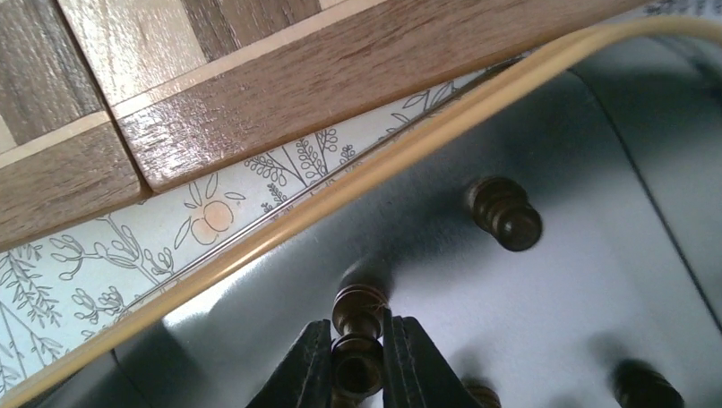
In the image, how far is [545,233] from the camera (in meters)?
0.12

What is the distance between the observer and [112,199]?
101 millimetres

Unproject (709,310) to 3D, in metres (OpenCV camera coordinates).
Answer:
(0.105, 0.032, 0.117)

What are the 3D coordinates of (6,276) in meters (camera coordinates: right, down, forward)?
(-0.134, 0.027, 0.142)

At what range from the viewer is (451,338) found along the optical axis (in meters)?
0.13

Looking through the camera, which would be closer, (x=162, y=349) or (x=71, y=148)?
(x=71, y=148)

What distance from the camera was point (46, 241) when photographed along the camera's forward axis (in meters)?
0.14

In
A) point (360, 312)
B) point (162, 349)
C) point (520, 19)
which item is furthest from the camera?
point (162, 349)

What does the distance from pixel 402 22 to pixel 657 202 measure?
0.09 metres

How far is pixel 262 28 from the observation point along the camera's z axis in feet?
0.28

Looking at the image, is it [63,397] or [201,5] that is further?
[63,397]

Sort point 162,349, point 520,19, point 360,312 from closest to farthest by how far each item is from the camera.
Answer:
point 520,19
point 360,312
point 162,349

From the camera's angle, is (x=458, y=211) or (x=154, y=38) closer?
(x=154, y=38)

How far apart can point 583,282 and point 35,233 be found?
6.39 inches

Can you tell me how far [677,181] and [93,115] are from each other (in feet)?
0.52

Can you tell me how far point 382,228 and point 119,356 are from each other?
0.11 m

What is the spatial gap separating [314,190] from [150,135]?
4.8 cm

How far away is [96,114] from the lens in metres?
0.10

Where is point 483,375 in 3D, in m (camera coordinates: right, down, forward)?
(0.041, 0.058, 0.129)

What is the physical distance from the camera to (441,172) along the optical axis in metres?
0.11

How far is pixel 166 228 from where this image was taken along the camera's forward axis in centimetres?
13.0

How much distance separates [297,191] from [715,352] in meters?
0.14

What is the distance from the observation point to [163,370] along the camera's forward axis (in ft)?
0.46
